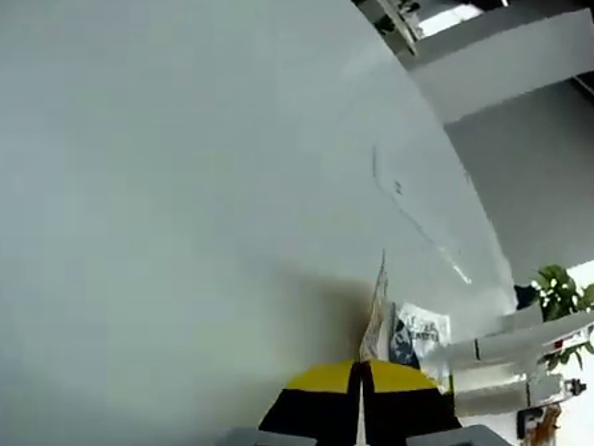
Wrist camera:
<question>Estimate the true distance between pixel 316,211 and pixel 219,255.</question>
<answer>About 7.1 cm.</answer>
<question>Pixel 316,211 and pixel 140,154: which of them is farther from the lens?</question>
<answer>Pixel 316,211.</answer>
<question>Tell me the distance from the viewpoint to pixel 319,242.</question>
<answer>About 15.3 cm.</answer>
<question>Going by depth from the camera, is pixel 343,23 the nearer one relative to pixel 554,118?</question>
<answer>Yes.</answer>
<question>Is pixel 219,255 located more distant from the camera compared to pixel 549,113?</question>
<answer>No.</answer>
